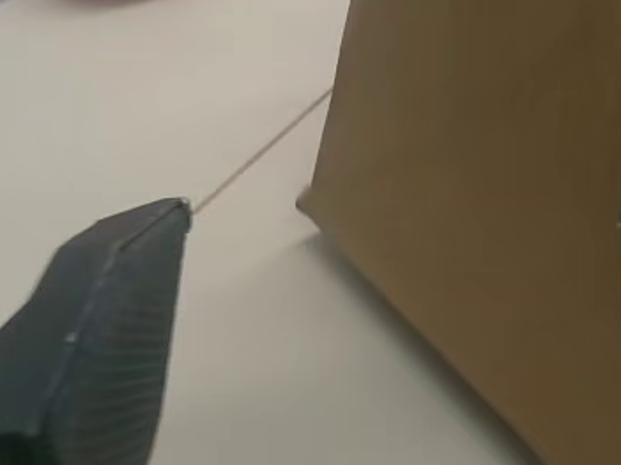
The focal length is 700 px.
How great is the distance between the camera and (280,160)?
43.4 centimetres

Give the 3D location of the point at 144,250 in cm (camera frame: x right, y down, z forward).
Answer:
(-1.9, 0.2, 8.3)

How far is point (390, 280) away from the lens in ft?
0.99

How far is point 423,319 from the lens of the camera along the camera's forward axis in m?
0.29

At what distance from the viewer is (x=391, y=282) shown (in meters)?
0.30

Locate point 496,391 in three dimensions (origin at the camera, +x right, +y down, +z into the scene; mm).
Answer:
(68, 58, 260)

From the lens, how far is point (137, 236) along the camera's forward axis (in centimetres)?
8.2

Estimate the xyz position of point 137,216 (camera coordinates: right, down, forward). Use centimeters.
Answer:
(-2.2, -0.2, 8.8)

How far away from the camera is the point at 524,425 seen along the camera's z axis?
9.84 inches

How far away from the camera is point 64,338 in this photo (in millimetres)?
65

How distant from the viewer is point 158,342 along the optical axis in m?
0.09

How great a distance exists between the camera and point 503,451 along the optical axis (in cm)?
26.8
